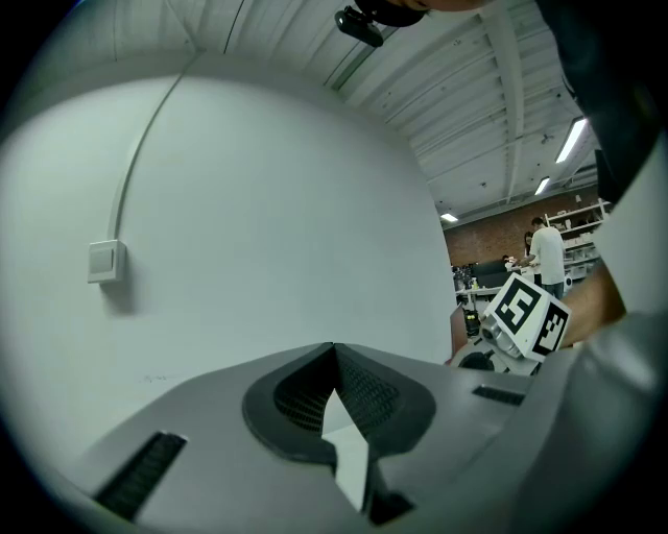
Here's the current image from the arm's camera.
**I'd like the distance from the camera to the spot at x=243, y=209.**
approximately 39.0 cm

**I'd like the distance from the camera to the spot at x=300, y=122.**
approximately 56.4 cm

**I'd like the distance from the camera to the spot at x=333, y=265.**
approximately 53.2 cm

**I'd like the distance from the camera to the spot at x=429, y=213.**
approximately 124.5 cm

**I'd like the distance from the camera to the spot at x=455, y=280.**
approximately 295.1 cm

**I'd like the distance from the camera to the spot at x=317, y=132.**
approximately 61.5 cm

